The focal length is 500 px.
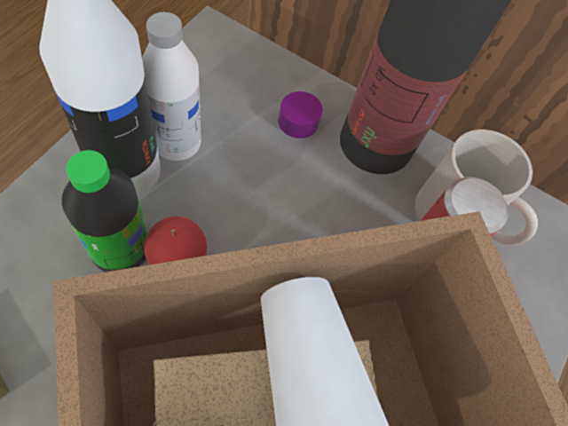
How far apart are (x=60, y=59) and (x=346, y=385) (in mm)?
302

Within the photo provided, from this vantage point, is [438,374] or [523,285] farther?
[523,285]

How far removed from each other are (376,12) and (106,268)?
495 millimetres

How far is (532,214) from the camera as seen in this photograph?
48.7 centimetres

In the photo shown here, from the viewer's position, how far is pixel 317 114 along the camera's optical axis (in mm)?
585

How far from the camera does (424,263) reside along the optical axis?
424 millimetres

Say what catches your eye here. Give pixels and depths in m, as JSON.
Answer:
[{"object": "cylinder", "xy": [300, 114], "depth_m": 0.581}, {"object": "bottle", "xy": [105, 212], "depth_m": 0.395}]

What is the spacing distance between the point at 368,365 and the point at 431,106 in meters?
0.249

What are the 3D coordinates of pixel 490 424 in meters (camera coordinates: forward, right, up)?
(0.385, 0.152, -0.157)

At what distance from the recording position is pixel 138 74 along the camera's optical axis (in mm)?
403

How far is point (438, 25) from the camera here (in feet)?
1.311

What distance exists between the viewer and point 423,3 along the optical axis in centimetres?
39.3

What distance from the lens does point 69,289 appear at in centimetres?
31.3

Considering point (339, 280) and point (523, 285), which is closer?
point (339, 280)

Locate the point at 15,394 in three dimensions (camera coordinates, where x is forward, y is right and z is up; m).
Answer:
(0.434, -0.239, -0.162)

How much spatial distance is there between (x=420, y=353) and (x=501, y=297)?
154mm

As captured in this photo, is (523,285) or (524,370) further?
(523,285)

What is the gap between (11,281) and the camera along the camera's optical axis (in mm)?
478
